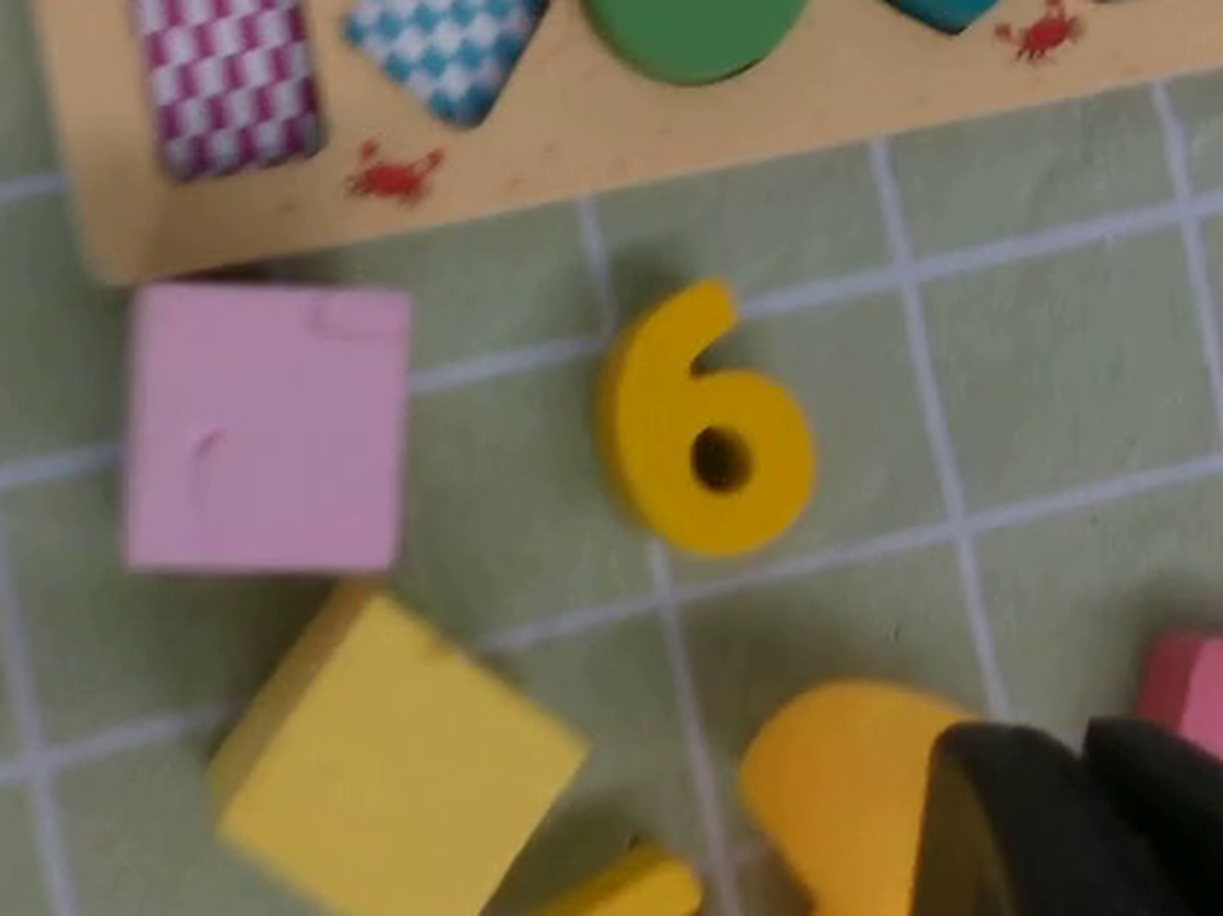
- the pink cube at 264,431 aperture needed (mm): 36
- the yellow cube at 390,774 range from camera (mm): 235
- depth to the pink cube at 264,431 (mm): 235
